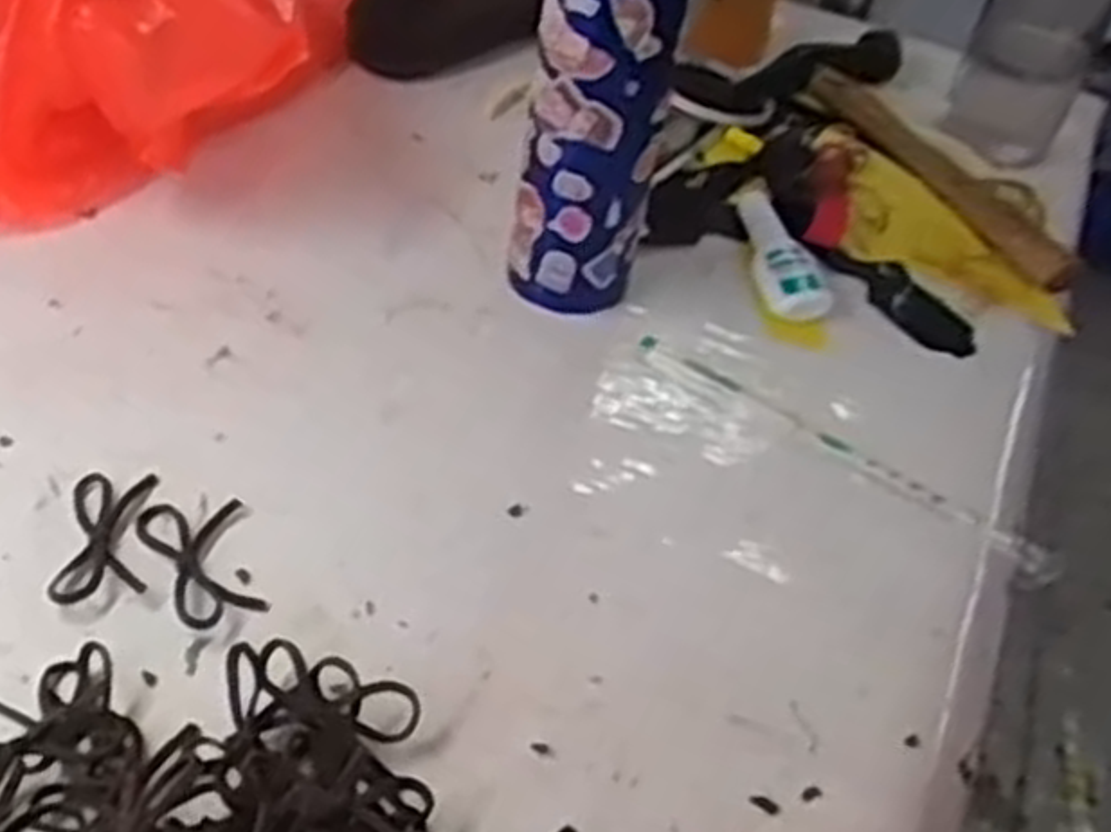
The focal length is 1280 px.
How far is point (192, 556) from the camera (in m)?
0.521
